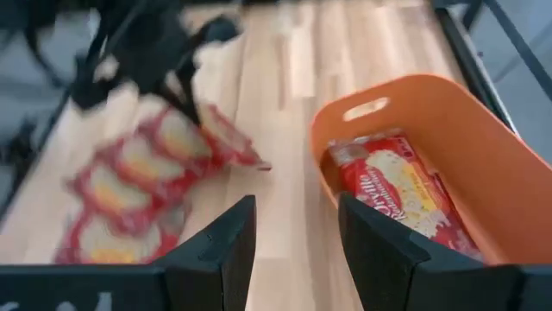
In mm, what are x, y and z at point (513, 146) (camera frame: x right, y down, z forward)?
(241, -10, 278)

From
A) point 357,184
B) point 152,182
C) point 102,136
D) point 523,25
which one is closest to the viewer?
point 357,184

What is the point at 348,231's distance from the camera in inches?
3.71

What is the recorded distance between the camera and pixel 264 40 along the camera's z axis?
588 millimetres

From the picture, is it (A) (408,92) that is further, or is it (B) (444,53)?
(B) (444,53)

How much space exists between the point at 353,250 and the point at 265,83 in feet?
1.51

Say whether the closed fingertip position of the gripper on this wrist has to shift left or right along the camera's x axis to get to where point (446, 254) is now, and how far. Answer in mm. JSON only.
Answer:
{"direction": "right", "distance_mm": 28}

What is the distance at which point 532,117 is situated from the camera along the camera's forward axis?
146.0cm

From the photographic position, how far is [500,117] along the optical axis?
41.6 centimetres

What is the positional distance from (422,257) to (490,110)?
483 millimetres

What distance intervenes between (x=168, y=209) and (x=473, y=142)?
1.276 feet

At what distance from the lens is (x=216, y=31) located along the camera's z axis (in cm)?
28.3

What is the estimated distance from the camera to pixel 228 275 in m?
0.06

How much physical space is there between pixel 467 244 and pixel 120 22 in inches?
15.46

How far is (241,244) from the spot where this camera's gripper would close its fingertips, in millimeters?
40

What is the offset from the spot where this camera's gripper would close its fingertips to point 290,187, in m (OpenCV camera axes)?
(0.012, 0.026, 0.295)

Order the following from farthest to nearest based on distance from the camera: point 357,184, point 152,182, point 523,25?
1. point 523,25
2. point 152,182
3. point 357,184

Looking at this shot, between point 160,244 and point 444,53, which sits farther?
point 444,53

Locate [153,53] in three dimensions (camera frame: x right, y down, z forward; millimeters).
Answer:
(-109, -94, 252)

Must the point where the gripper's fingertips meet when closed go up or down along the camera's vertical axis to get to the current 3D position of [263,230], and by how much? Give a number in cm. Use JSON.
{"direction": "down", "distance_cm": 7.9}

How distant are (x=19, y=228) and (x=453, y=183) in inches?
23.70

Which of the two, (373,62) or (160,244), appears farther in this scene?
(373,62)

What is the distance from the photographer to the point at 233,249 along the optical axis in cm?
6.7

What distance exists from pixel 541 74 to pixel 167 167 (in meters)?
2.15

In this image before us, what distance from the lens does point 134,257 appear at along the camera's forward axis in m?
0.35

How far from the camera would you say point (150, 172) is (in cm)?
39.0

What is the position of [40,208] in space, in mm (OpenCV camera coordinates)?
(-349, 77, 414)
